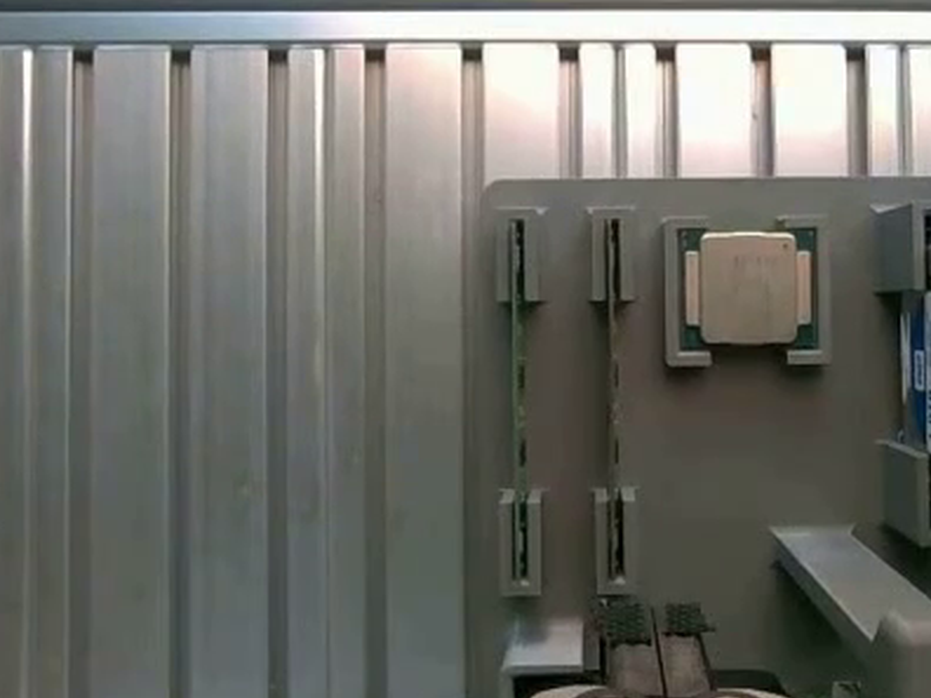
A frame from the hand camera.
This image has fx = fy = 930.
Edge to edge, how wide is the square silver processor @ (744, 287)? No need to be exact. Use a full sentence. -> The true width of the square silver processor @ (744, 287) is 4 cm.
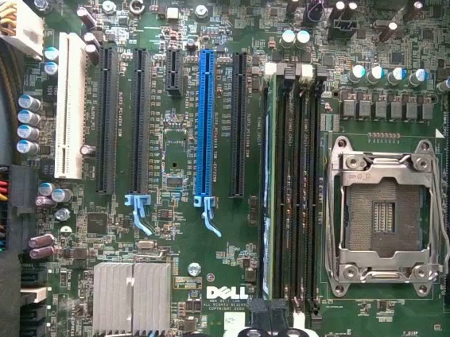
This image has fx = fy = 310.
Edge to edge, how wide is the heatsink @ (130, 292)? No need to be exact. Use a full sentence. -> The true width of the heatsink @ (130, 292) is 5 cm.
